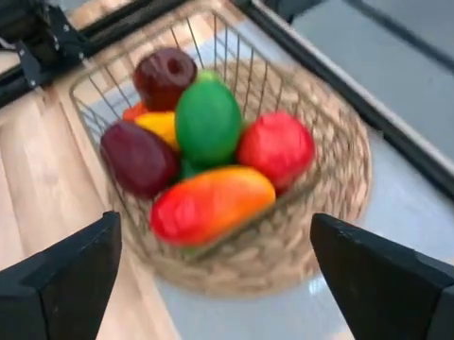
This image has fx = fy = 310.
### What move do the gripper fingers need, in their own frame, to reach the dark red apple at (x=165, y=76) (centimetres)?
Left 4.4 cm / up 3.5 cm / forward 28.5 cm.

### Left or right of the claw is the dark plum at (x=139, y=155)?
Left.

### Measured only along the gripper's pointing direction, how far away from the fingertips is the orange-red mango at (x=212, y=204) (centimetres)?
About 14.9 cm.

### In a straight line, how far is the produce at (x=215, y=227) from the fingertips (centimetres)?
About 16.5 cm.

### fingertips to the dark plum at (x=139, y=155), forward component along the gripper's pointing direction only (centimetres)?
About 18.7 cm.

### depth from camera for the green fruit at (x=207, y=119)
Report lengths in centimetres.
About 29.0 cm.

